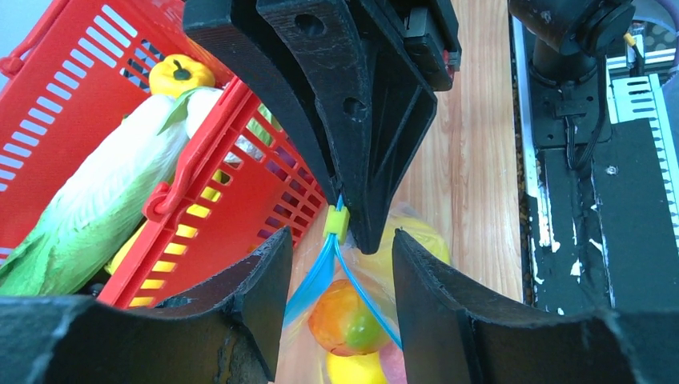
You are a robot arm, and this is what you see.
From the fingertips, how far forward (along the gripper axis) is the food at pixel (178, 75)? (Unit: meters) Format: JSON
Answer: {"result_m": 0.297}
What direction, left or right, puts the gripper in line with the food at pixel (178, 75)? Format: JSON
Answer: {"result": "left"}
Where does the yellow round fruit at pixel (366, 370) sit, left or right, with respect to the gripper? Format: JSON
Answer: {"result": "right"}
